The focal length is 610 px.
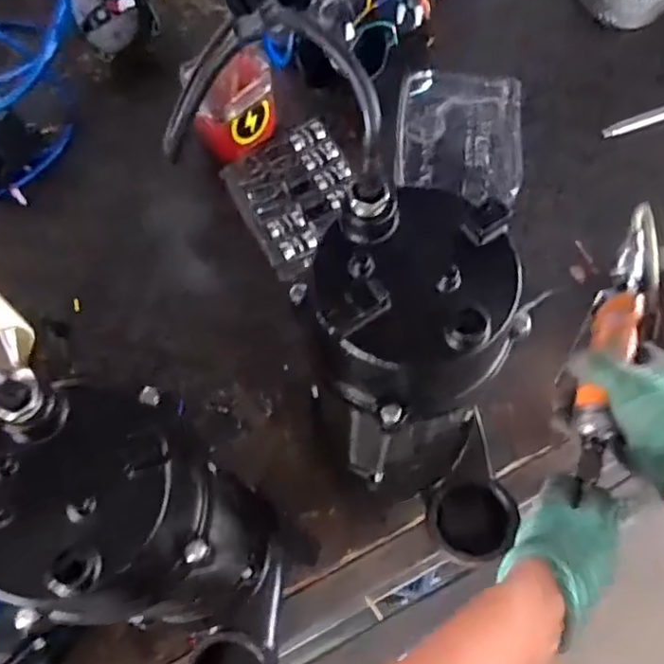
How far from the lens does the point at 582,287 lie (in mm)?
705

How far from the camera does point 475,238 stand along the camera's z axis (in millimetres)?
339

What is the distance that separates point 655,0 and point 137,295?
0.751m

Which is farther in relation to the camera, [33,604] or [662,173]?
[662,173]

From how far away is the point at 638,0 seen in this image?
33.56 inches

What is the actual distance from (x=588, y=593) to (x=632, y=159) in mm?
565

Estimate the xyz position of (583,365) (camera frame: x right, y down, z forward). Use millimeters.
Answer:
(209, 30, 513)

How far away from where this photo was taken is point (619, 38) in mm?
858

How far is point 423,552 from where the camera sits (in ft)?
1.880

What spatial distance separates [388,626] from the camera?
21.89 inches

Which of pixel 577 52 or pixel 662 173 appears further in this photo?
pixel 577 52

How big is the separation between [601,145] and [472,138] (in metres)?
0.158

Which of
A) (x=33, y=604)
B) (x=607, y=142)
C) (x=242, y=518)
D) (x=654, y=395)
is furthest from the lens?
(x=607, y=142)

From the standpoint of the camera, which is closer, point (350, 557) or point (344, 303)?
point (344, 303)

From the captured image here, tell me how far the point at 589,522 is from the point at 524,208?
431mm

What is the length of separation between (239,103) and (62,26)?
8.95 inches

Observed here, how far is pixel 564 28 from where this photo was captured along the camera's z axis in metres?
0.882

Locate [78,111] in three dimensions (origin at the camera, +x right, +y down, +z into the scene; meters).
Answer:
(-0.337, -0.286, 0.845)

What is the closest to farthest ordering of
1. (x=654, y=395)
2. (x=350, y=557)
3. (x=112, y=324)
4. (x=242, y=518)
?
(x=654, y=395)
(x=242, y=518)
(x=350, y=557)
(x=112, y=324)

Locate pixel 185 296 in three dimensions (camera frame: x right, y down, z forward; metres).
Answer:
(-0.177, -0.040, 0.739)

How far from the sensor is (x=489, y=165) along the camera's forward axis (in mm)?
765

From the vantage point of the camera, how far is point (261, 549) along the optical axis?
0.503 metres

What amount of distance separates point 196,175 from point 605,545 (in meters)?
0.645
